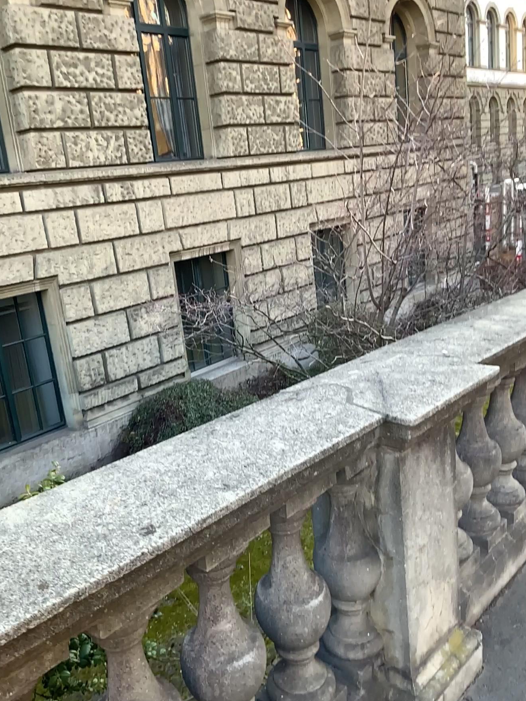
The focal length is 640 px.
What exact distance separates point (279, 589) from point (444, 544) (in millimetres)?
644

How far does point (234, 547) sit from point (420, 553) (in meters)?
0.71

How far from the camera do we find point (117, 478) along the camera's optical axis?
128 cm

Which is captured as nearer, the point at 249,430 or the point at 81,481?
the point at 81,481

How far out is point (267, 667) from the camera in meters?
1.69

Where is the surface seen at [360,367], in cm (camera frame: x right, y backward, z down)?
(29, -188, 5)

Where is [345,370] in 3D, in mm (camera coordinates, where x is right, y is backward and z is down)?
(241, -1862, 58)

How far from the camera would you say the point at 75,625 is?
1060 millimetres

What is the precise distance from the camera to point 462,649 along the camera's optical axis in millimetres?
2109

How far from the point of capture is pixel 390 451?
171 centimetres

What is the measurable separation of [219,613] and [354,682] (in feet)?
2.04

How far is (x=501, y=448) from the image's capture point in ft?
8.57

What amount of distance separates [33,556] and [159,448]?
449mm

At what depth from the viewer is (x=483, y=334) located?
7.22 ft

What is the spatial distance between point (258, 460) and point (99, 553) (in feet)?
1.32

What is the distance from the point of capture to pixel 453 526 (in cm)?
208

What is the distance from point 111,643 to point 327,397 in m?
0.75

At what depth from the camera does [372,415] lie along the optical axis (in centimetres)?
152

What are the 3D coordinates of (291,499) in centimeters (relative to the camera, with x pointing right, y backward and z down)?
(7, -152, 35)
